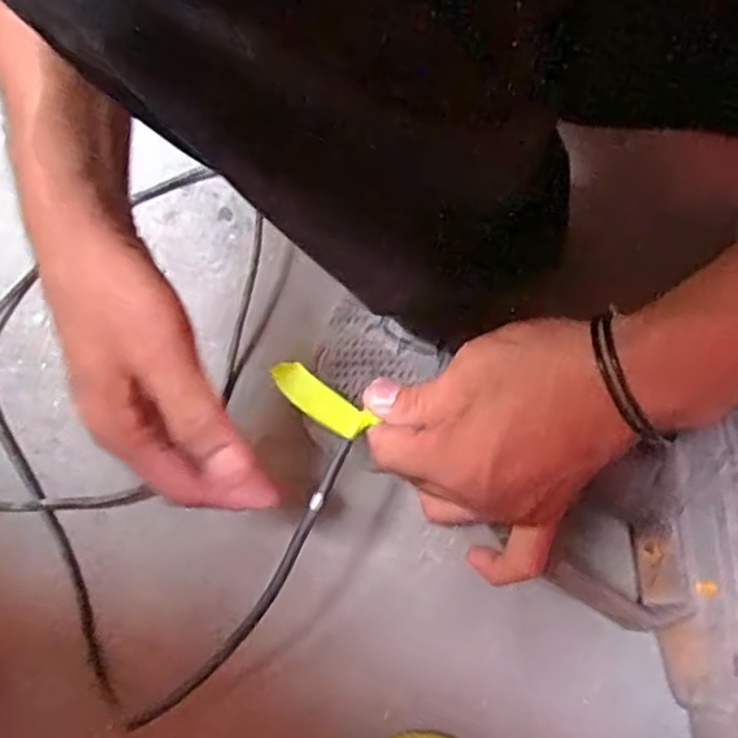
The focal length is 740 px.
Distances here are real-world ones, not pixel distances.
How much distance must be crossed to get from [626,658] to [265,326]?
34.1 cm

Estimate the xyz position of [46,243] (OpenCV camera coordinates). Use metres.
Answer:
(-0.148, -0.056, 0.341)

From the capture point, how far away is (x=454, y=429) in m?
0.33

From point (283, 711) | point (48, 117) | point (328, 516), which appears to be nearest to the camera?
point (48, 117)

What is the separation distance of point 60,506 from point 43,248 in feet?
0.75

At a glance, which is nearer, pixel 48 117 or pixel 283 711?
pixel 48 117

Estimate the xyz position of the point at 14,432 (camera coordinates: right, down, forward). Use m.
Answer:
(-0.258, 0.048, 0.533)

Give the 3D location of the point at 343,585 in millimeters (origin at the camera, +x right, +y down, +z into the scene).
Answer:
(-17, 143, 474)

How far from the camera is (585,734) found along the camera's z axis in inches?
17.05

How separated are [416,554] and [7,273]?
0.40 m

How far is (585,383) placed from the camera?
0.30m

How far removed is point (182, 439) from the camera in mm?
322

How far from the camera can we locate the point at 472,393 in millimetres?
331

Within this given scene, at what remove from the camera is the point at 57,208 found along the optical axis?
1.081ft

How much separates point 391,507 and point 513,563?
13.8cm

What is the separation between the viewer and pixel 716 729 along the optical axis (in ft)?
1.29

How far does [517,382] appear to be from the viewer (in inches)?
12.35

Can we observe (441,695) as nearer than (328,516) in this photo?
Yes

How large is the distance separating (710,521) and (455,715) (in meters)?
0.19

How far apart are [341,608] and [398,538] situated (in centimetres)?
5.8

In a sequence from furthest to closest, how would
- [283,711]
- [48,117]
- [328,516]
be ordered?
1. [328,516]
2. [283,711]
3. [48,117]

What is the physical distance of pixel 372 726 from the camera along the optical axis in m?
0.43
